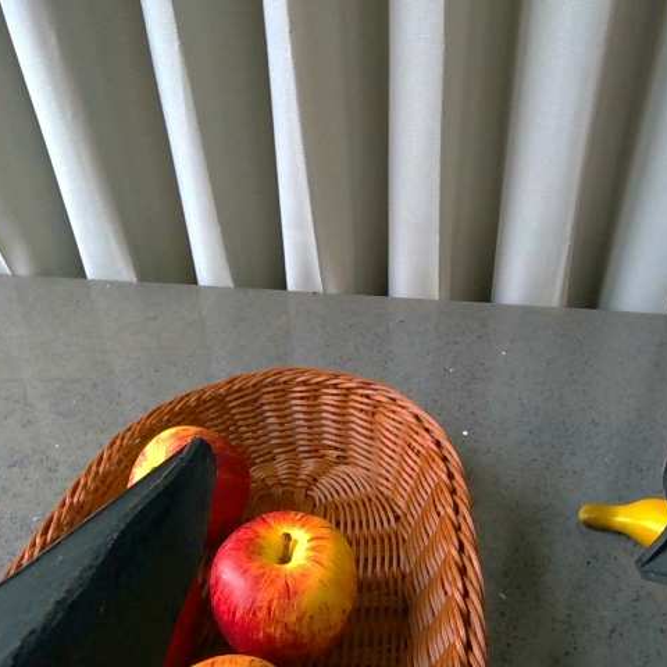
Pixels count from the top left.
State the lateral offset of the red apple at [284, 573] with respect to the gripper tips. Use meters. Left 0.055 meters.
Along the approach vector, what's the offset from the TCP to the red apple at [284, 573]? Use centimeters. About 9.4 centimeters.
